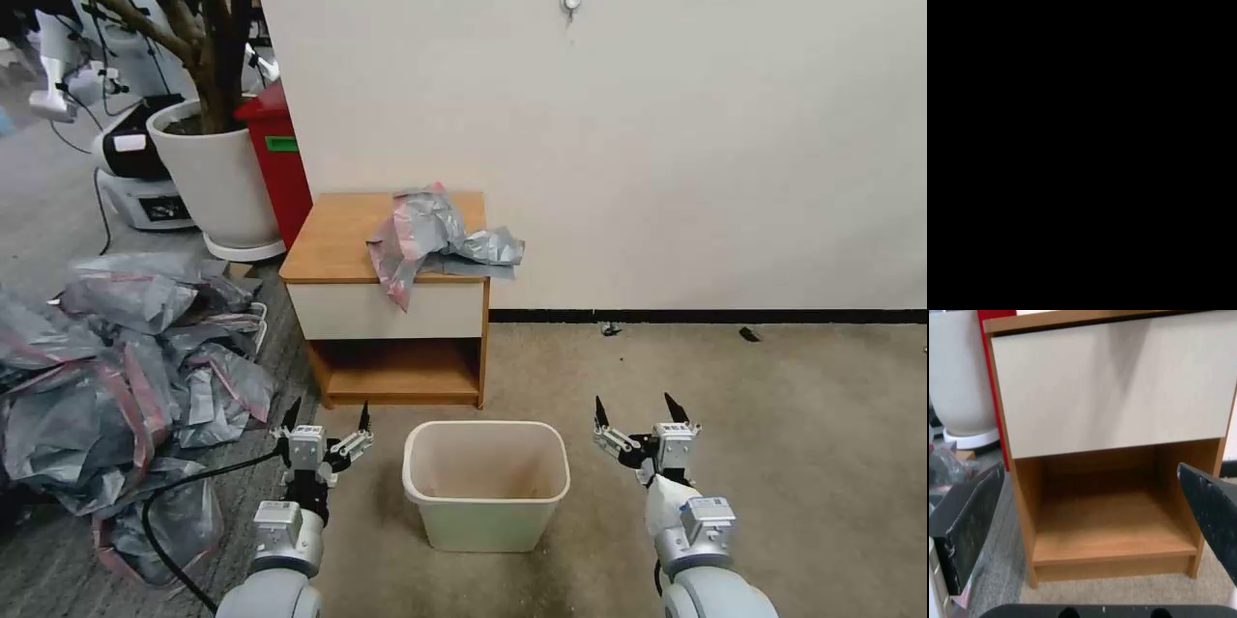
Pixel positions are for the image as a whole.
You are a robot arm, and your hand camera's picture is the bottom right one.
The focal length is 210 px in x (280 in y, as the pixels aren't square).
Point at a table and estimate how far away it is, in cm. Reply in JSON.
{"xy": [1117, 387], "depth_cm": 31.4}
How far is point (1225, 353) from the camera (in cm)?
29.6
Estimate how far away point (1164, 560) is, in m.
0.48
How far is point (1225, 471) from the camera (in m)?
0.76
